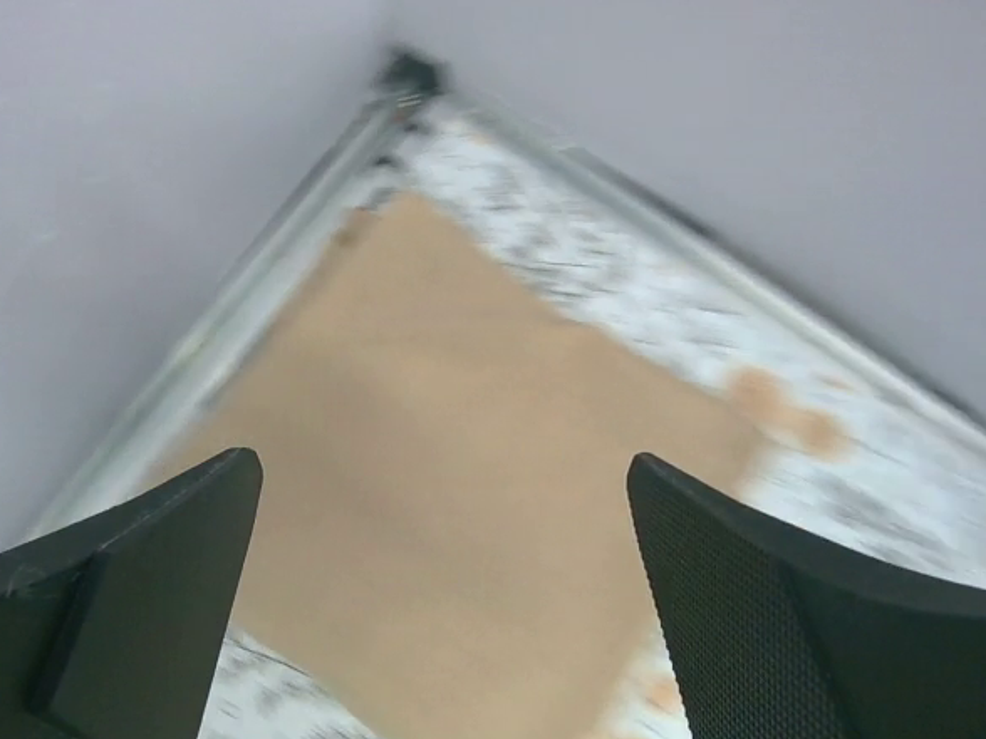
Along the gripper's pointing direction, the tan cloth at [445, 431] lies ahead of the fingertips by 5.2 inches.
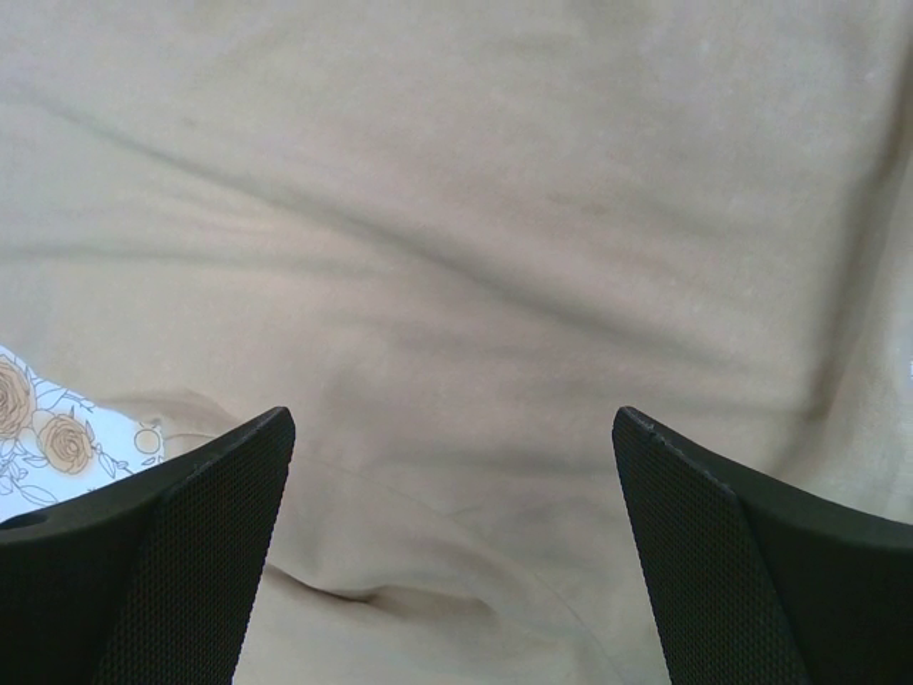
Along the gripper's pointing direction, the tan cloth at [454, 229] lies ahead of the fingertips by 3.2 inches.
